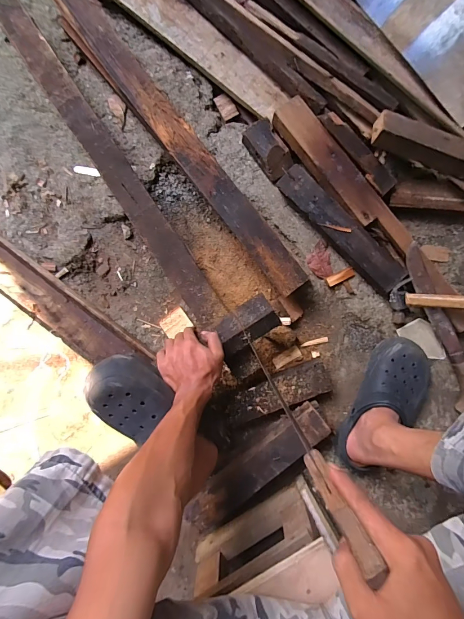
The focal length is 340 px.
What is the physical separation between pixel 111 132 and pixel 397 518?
1.020 meters

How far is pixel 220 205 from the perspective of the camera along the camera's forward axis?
0.640m

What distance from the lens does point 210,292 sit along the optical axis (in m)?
0.643

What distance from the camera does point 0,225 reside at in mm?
750

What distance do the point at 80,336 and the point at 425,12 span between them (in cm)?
87.2

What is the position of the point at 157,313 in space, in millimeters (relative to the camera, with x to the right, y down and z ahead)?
(-165, 9, 751)

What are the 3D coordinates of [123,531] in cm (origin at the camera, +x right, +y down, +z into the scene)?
(-9.4, 19.3, 29.4)

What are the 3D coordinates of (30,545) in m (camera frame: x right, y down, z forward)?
(-0.183, 0.215, 0.307)

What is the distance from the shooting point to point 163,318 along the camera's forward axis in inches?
28.72

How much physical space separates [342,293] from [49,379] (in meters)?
0.664

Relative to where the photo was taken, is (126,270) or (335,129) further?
(126,270)

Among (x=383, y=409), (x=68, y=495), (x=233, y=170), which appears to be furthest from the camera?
(x=233, y=170)

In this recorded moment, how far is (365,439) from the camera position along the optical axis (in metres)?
0.603

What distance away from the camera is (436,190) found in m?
0.670

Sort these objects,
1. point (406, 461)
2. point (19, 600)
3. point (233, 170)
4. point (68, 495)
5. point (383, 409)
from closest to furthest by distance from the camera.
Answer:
point (19, 600) < point (68, 495) < point (406, 461) < point (383, 409) < point (233, 170)

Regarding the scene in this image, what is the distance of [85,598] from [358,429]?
50.9 centimetres

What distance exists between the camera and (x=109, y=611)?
243 millimetres

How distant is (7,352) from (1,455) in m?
0.220

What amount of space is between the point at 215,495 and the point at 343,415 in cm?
30.3

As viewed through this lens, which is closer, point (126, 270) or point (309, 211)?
point (309, 211)

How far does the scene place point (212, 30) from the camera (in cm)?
70.5

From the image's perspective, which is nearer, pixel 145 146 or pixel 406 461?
pixel 406 461

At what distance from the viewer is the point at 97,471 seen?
38.3 centimetres
